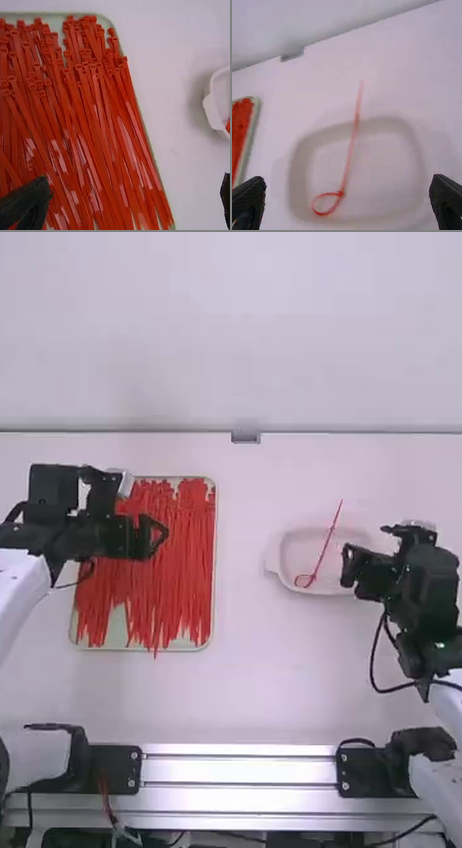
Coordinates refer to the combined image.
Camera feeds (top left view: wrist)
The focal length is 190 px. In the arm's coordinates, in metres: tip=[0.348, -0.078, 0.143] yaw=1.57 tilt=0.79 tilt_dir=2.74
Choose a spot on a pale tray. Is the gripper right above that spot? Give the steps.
Pale tray: pixel (99, 19)
Where the gripper would land: (88, 173)
Offset right in the image ≈ 0.003 m
Offset up in the image ≈ 0.237 m
Image right, in the arm's axes = (cos(yaw), sin(yaw)) = (cos(1.57), sin(1.57)) = (0.001, 1.000)
Image up, in the arm's axes = (-sin(yaw), cos(yaw)) = (-1.000, 0.001)
Move = offset right * image right + offset up * image up = 0.003 * (0.001, 1.000) + 0.237 * (-1.000, 0.001) = (-0.237, 0.003) m
Target = tip + move = (0.348, -0.078) + (-0.237, 0.003) = (0.111, -0.075) m
Length of the move = sqrt((-0.237)^2 + 0.003^2) = 0.237 m
Lined up (within 0.02 m)? 0.237 >= 0.02, so no
